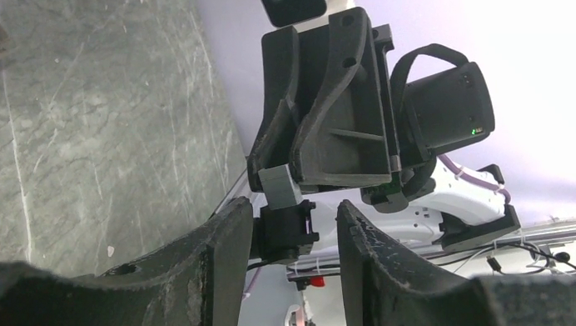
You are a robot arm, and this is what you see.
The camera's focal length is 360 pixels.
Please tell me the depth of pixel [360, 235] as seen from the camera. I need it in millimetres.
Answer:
From the lens, pixel [360, 235] is about 99 mm away.
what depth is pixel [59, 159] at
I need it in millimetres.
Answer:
As far as I can tell, pixel [59, 159] is 318 mm from the camera.
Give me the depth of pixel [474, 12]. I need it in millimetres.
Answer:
The depth at pixel [474, 12] is 641 mm.
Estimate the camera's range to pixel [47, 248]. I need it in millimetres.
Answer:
Pixel [47, 248] sits 290 mm from the camera.
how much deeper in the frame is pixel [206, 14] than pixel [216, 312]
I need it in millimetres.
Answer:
The extra depth of pixel [206, 14] over pixel [216, 312] is 636 mm.
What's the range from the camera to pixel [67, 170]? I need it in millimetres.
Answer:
Along the camera's viewing axis, pixel [67, 170] is 324 mm out.
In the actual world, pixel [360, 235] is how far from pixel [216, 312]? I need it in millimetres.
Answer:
Pixel [360, 235] and pixel [216, 312] are 43 mm apart.
